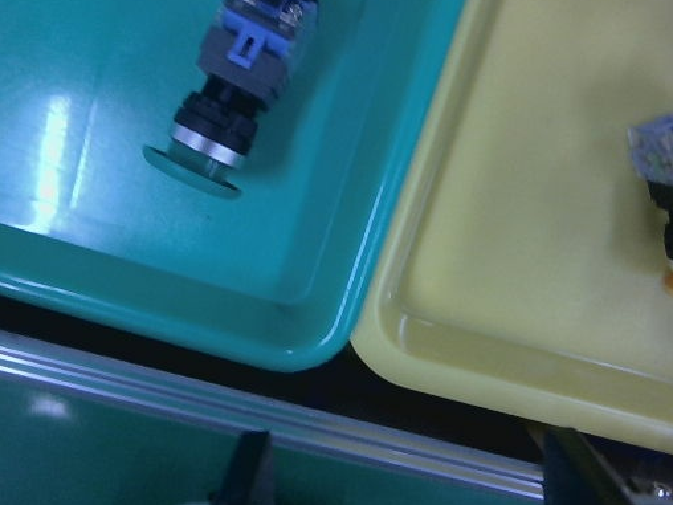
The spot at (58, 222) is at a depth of 26.1cm.
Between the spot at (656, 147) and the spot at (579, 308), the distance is 8.0cm.
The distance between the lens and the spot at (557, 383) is 26.6cm.
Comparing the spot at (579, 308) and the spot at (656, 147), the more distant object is the spot at (579, 308).
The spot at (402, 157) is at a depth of 23.2cm.
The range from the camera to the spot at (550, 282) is 27.6cm.
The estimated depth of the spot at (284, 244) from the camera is 26.4cm.
